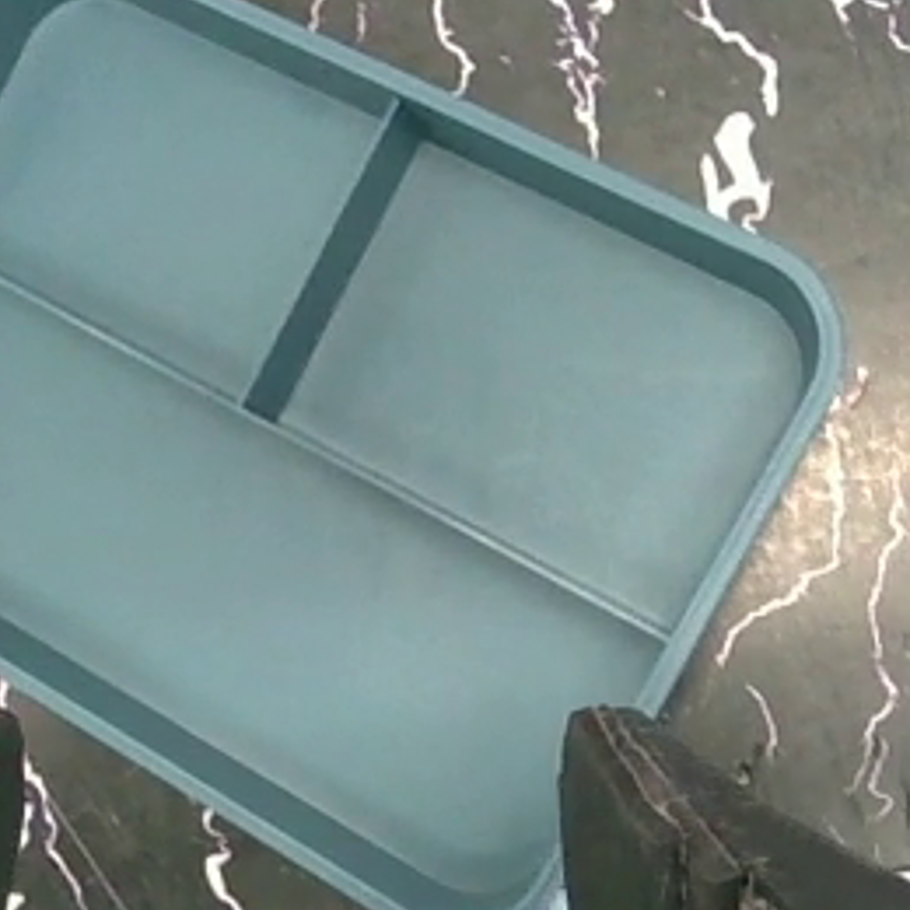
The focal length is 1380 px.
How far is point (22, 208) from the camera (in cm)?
33.6
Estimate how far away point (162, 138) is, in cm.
32.8
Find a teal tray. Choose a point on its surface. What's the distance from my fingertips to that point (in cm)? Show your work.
Where the fingertips would meet: pixel (287, 732), depth ≈ 14.9 cm
Teal tray: pixel (271, 404), depth ≈ 31.5 cm
Forward = object depth - fingertip depth = 31.5 - 14.9 = 16.6 cm
Right of the fingertips ≈ -1.3 cm
Down from the fingertips ≈ -5.6 cm
Total distance = sqrt(forward^2 + right^2 + down^2) = sqrt(16.6^2 + (-1.3)^2 + (-5.6)^2) = 17.6 cm
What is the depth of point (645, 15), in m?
0.302
